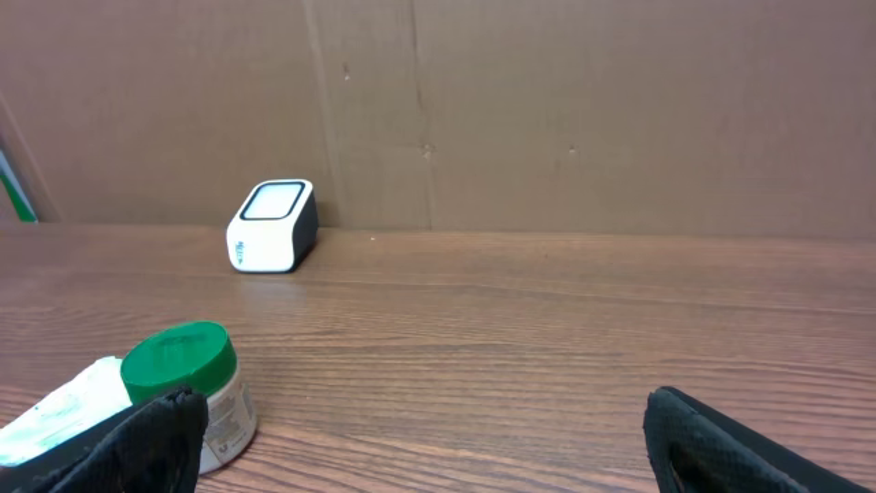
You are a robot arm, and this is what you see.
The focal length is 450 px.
end effector approach offset of the green-lidded jar at <186, 356>:
15.7 centimeters
the green-lidded jar at <186, 356> left/right of gripper:
left
